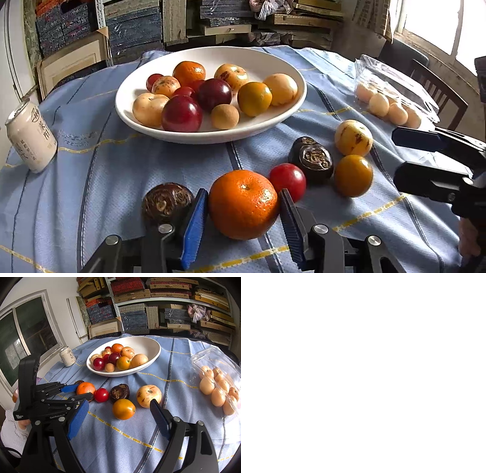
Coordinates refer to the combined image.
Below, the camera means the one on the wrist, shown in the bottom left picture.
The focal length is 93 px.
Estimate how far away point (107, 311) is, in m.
1.286
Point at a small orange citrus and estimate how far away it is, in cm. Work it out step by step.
Location: (124, 409)
Opposite edges: (113, 414), (133, 403)
Size in the image = sqrt((133 - 113)^2 + (414 - 403)^2) = 23 px
Physical size: about 3.8 cm
Depth = focal length * physical size / size in the image = 93 * 3.8 / 23 = 15.4 cm
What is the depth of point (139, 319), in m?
1.159
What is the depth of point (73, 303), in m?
1.096
